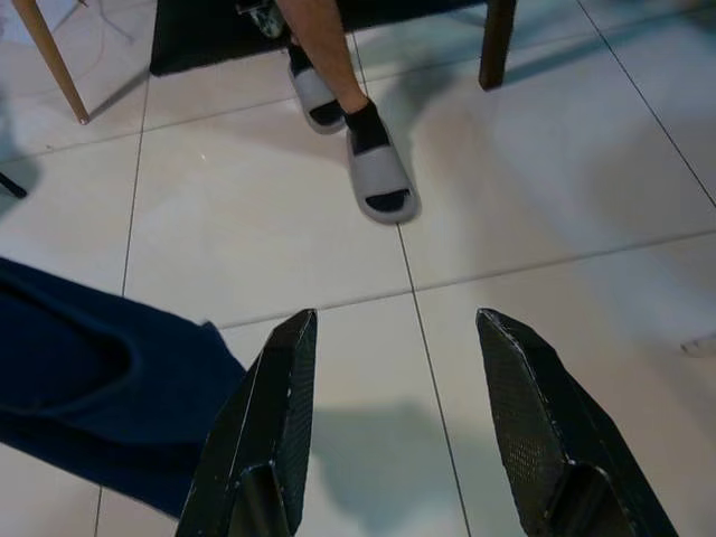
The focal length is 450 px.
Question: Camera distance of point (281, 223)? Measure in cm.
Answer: 93.7 centimeters

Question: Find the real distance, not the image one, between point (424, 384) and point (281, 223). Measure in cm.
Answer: 42.7 centimeters

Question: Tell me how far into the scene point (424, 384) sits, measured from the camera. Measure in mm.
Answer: 754 millimeters

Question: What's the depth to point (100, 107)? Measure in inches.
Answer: 48.2 inches

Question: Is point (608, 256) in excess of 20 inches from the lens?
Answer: yes

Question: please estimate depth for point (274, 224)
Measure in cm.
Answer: 94.0 centimeters

